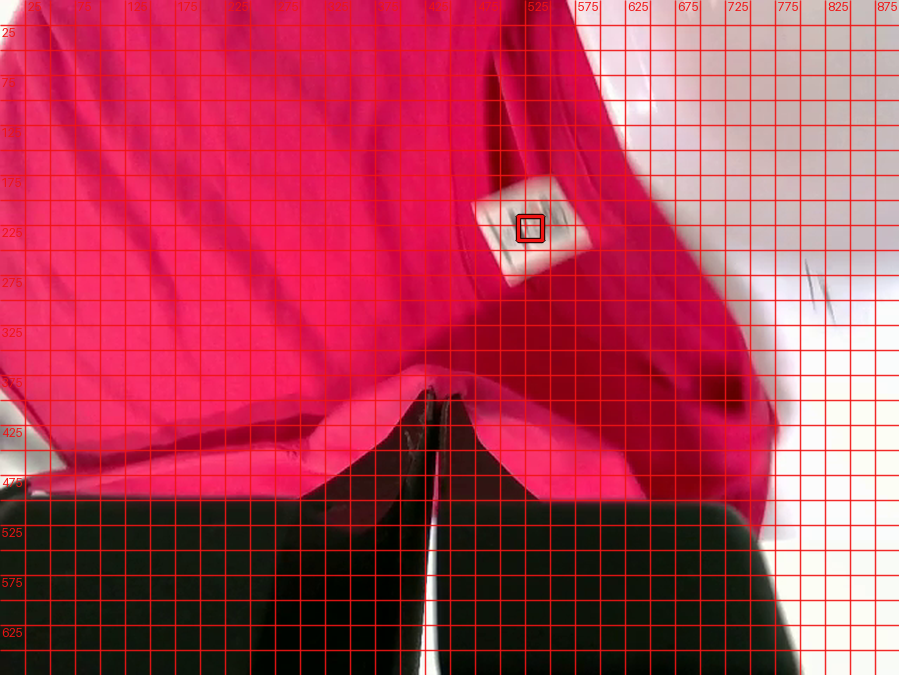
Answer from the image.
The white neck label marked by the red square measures 35 mm across.
